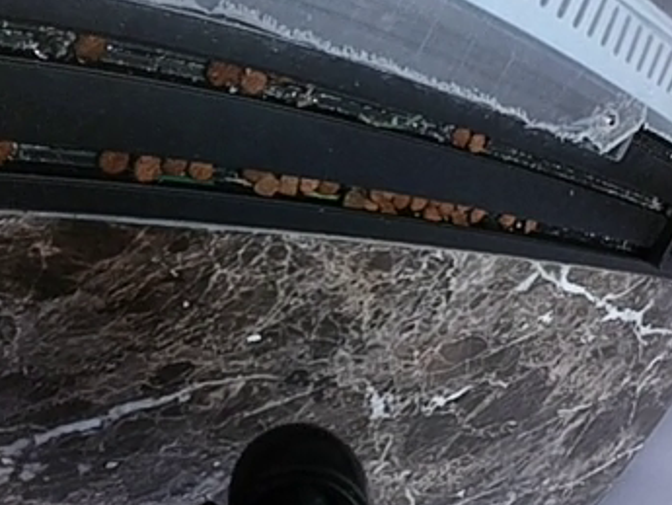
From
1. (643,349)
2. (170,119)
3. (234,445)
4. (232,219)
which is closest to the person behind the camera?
(170,119)

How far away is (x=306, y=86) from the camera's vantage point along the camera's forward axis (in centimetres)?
19.1

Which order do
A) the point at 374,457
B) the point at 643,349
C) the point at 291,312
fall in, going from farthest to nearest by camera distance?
the point at 643,349
the point at 374,457
the point at 291,312

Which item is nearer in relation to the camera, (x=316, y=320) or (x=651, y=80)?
(x=316, y=320)

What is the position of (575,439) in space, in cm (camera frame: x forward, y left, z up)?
(47.8, -18.5, -14.2)

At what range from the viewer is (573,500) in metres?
0.576

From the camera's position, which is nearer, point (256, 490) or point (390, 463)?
point (256, 490)

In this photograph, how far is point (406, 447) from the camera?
33.5 cm

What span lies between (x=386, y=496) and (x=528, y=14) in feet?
0.855

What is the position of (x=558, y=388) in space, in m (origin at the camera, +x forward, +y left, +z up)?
(0.400, -0.141, -0.085)

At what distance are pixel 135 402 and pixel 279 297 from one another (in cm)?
6.2

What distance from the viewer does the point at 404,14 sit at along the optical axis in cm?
19.0

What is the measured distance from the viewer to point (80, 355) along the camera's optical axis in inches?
7.70

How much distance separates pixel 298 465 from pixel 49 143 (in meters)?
0.107

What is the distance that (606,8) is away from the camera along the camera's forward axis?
0.770 feet

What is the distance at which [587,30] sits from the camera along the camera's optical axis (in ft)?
0.771

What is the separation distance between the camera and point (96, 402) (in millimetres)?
208

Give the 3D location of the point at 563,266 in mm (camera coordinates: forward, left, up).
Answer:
(324, -115, -5)

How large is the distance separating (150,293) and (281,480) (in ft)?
0.370

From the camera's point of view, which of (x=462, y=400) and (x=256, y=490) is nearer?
(x=256, y=490)

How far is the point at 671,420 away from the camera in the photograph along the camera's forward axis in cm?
61.9

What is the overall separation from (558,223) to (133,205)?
197 mm

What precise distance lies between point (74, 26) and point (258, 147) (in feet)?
0.218
